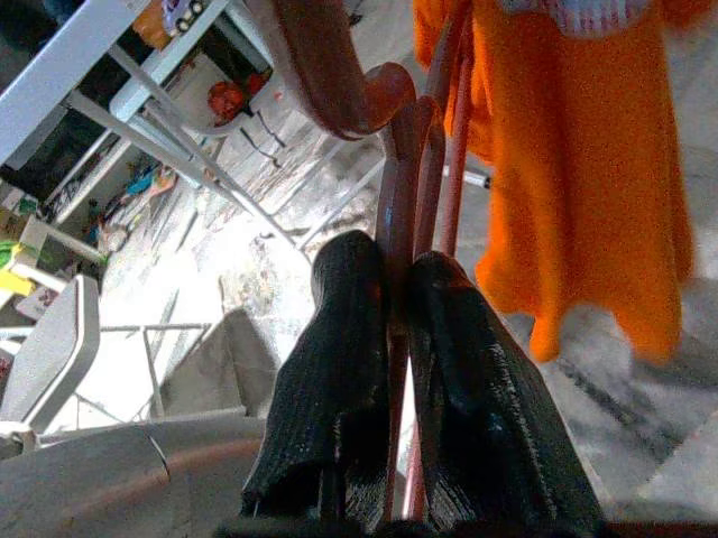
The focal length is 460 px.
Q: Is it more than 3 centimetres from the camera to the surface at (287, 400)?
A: yes
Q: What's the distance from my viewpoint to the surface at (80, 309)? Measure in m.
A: 1.060 metres
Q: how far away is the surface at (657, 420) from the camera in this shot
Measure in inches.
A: 25.5 inches
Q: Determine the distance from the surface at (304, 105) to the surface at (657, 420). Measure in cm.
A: 76.8 centimetres
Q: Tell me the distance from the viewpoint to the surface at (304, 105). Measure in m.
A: 0.065 metres
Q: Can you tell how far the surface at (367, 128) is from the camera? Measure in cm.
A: 7.3 centimetres
